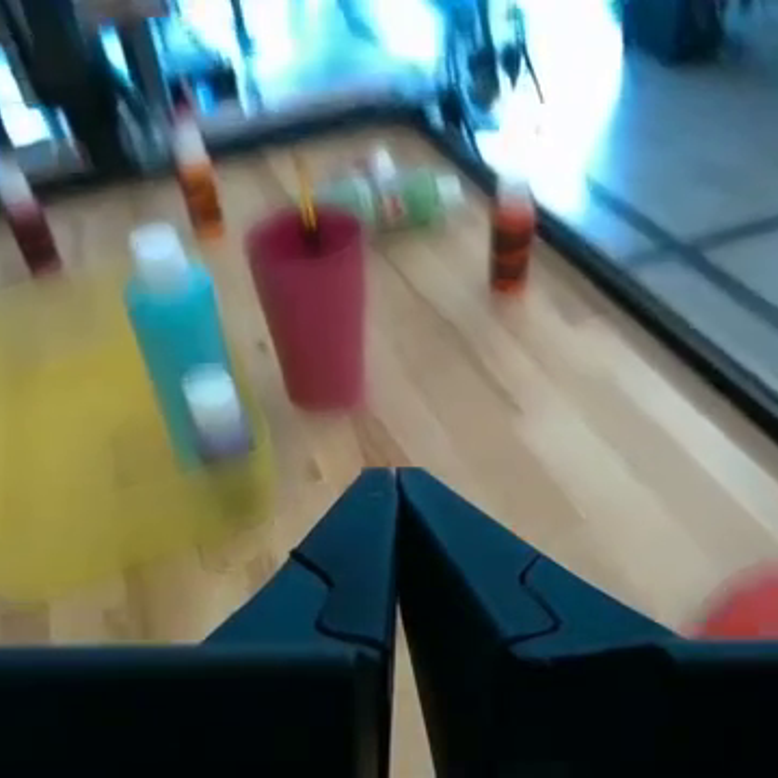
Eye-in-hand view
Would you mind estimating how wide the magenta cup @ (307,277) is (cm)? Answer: about 6 cm
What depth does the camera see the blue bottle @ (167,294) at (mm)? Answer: about 364 mm
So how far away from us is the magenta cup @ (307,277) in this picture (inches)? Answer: about 16 in
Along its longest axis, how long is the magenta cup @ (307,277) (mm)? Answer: about 118 mm
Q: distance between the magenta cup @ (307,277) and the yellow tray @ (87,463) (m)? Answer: about 0.20 m
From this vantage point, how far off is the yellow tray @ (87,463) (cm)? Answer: about 48 cm
